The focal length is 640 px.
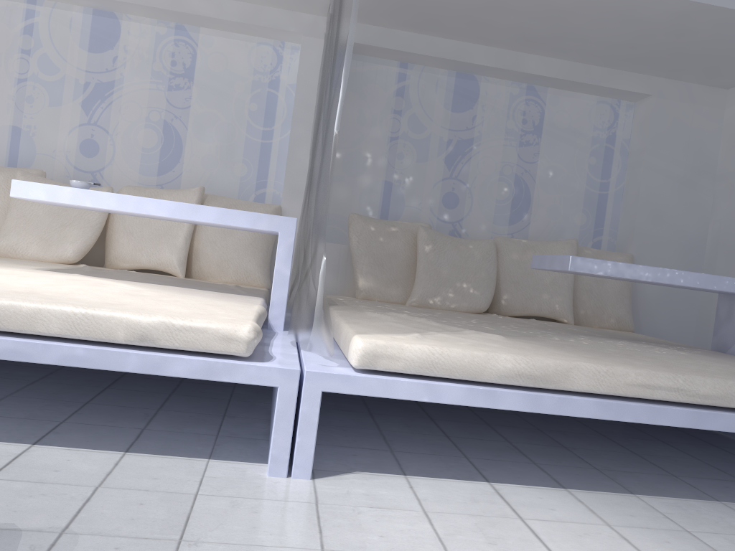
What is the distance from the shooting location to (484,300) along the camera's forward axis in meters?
3.57

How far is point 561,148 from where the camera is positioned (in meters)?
4.13

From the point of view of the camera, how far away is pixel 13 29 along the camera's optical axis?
3.66m

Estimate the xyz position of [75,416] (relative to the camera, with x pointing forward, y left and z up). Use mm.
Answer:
(2044, 939, -453)

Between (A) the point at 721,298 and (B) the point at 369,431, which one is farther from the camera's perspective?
(A) the point at 721,298

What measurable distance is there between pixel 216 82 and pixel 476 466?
9.20 ft

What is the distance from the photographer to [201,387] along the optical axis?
2.69m

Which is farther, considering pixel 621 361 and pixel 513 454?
pixel 513 454

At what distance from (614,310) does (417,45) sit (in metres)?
1.97

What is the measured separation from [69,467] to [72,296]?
50 centimetres

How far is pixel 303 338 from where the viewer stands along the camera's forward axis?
202cm

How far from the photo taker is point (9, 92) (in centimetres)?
367

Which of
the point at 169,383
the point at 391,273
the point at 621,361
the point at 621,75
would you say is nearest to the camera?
the point at 621,361

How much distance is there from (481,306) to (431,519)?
6.86 feet

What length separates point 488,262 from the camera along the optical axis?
12.2 ft

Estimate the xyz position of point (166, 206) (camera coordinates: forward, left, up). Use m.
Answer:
(2.44, 0.77, 0.27)

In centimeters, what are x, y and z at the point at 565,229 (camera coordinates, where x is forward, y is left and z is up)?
(415, -129, 30)

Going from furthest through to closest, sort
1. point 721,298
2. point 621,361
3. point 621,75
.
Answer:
point 621,75 → point 721,298 → point 621,361

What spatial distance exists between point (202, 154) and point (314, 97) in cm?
76

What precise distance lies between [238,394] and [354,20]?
1.58 metres

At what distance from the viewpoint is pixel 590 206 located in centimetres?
417

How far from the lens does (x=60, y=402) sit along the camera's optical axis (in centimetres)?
218

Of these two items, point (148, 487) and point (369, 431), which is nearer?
point (148, 487)
